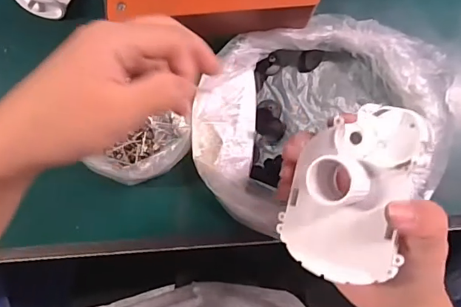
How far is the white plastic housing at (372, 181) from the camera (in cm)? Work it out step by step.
Endpoints: (379, 105), (332, 283)
Actual size: about 10.6 cm
Size in the image = sqrt((379 - 332)^2 + (283 - 105)^2) = 184 px
Focal length: about 440 px
Distance = focal length * actual size / size in the image = 440 * 10.6 / 184 = 25.3 cm
